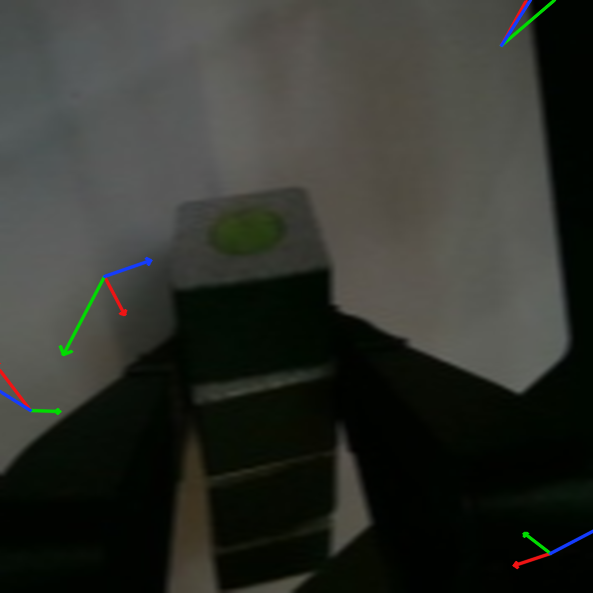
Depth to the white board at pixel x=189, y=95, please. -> 183 mm.
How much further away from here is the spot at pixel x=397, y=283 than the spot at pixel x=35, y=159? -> 69 mm.
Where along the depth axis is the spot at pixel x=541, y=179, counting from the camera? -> 259 mm.
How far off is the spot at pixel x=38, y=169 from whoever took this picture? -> 166 mm.
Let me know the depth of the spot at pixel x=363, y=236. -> 223 mm.
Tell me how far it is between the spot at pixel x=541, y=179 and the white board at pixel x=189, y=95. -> 172 mm.
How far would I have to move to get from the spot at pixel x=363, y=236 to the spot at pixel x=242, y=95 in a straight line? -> 68 mm.
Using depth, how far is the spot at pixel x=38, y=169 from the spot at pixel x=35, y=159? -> 3 mm.
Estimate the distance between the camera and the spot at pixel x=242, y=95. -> 191 mm.
